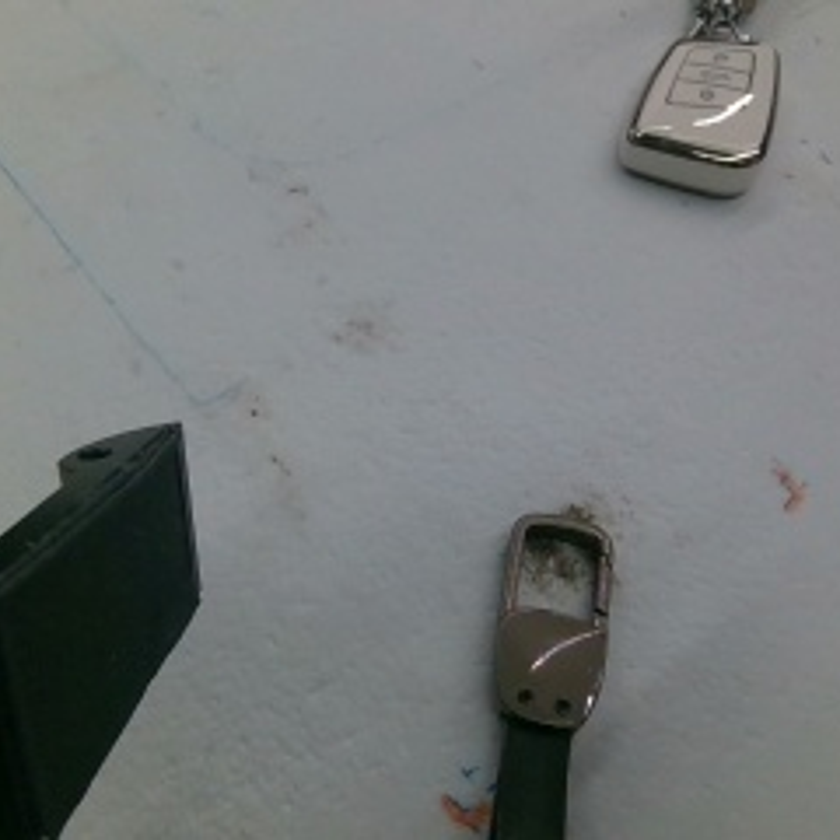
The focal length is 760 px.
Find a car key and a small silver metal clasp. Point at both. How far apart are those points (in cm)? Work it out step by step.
Car key: at (694, 145), depth ≈ 21.4 cm
Small silver metal clasp: at (551, 642), depth ≈ 14.0 cm
Offset across the image ≈ 12.9 cm
Depth offset = 21.4 - 14.0 = 7.4 cm
Distance = sqrt(offset across the image^2 + depth offset^2) = sqrt(12.9^2 + 7.4^2) = 14.9 cm
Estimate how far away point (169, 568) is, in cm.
9.1
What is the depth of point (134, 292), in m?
0.193
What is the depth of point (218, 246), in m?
0.203
